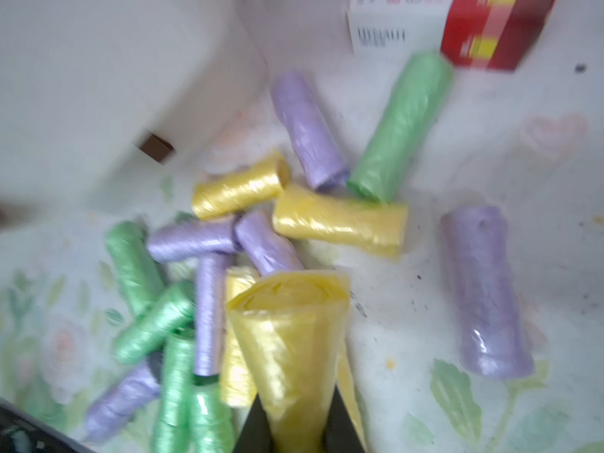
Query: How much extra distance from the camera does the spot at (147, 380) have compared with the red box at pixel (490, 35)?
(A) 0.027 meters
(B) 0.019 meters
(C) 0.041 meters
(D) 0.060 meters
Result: (D)
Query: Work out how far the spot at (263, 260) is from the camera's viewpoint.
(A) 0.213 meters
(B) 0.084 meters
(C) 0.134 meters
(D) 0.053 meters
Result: (A)
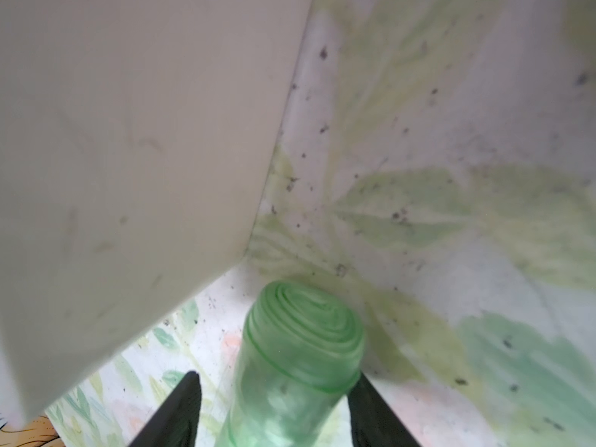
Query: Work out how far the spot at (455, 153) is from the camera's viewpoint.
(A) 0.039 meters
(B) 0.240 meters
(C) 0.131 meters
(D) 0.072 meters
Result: (D)
